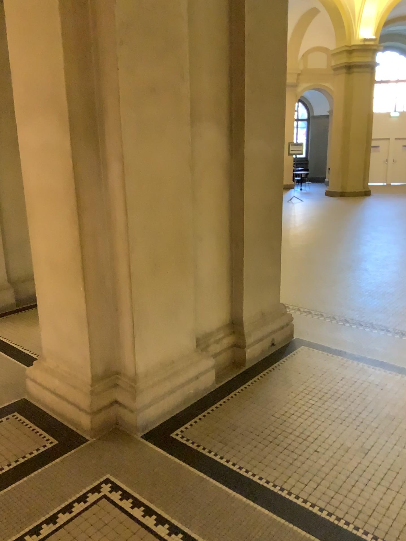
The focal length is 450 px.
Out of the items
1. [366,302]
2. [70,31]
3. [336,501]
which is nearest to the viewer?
[336,501]

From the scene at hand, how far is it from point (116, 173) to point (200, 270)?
0.97m

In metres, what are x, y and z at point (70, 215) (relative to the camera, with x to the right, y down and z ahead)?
(-0.72, -0.27, 2.43)

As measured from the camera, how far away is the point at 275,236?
3607 millimetres

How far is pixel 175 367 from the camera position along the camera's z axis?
284 cm

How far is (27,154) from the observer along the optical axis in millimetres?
2490

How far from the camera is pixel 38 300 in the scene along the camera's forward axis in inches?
110

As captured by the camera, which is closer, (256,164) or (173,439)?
(173,439)

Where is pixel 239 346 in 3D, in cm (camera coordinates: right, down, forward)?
(28, 62, 339)

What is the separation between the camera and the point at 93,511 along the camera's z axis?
202 centimetres

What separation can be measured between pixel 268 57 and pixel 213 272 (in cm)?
158

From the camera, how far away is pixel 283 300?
15.8 feet

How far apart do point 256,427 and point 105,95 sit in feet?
6.60

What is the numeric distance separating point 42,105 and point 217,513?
2.19 meters

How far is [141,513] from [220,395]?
1.07m

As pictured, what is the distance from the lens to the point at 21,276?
488 cm

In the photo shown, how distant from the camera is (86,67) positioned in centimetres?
225

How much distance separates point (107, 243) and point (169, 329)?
2.26 feet

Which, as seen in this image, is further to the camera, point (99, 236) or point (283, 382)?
point (283, 382)

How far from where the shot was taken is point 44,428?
2639mm

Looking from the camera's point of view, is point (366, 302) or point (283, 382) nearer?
point (283, 382)

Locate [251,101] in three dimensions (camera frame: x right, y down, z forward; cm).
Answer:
(34, -113, 311)

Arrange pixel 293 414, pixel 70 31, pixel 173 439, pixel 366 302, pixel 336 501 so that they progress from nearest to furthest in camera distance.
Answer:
pixel 336 501
pixel 70 31
pixel 173 439
pixel 293 414
pixel 366 302
